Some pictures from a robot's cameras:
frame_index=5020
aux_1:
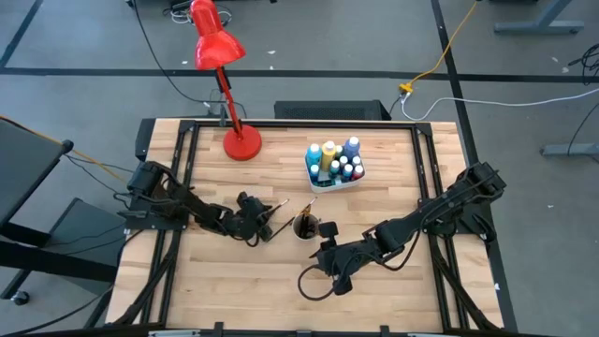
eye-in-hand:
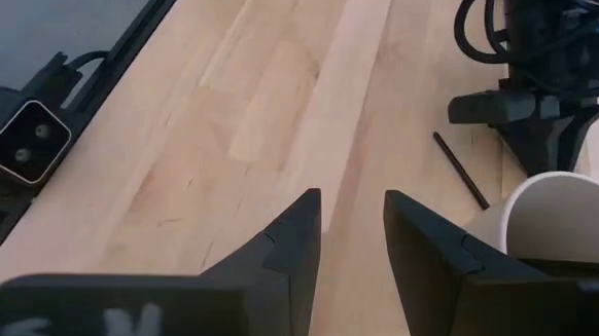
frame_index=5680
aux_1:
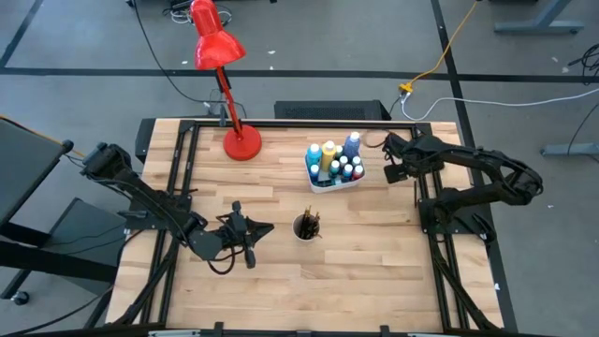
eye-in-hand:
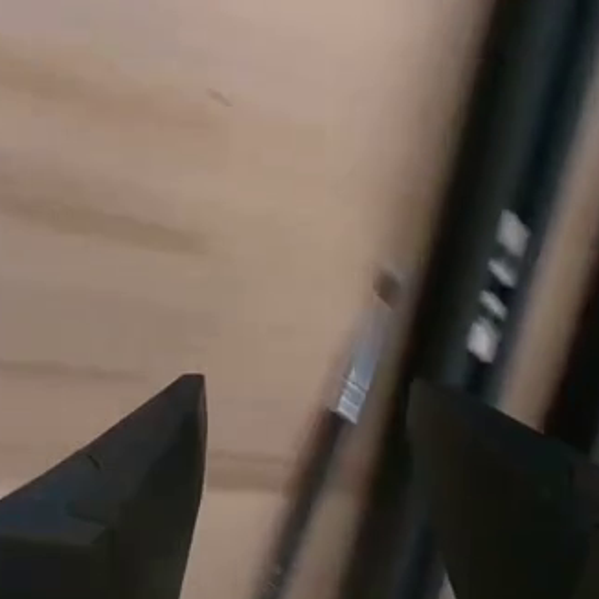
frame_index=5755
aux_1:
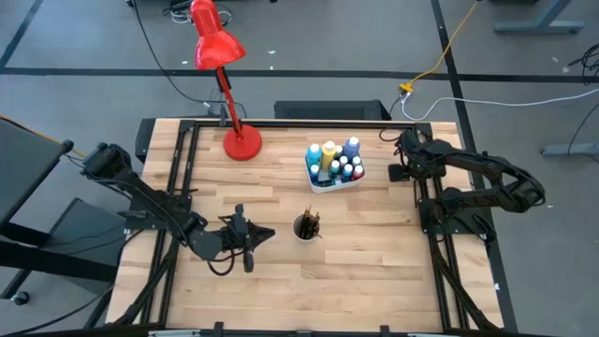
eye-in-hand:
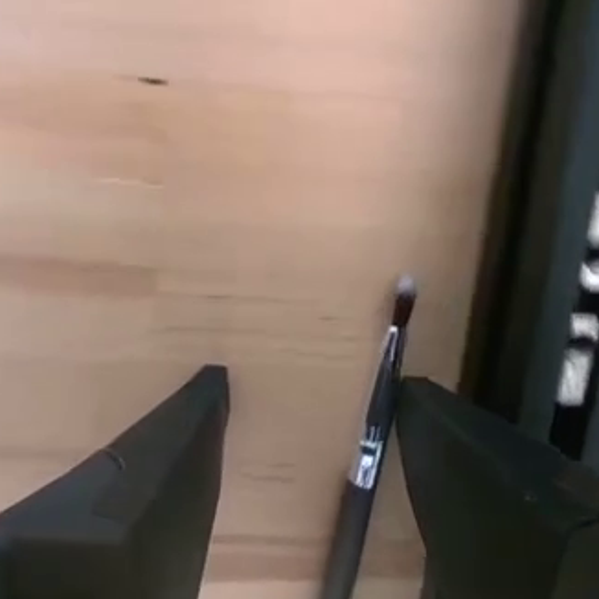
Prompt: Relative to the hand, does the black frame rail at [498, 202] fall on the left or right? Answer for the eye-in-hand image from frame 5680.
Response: right

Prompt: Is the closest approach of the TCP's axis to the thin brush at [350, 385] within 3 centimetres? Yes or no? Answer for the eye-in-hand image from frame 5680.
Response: yes

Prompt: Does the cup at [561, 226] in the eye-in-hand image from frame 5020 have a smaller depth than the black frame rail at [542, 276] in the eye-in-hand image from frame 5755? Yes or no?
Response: no

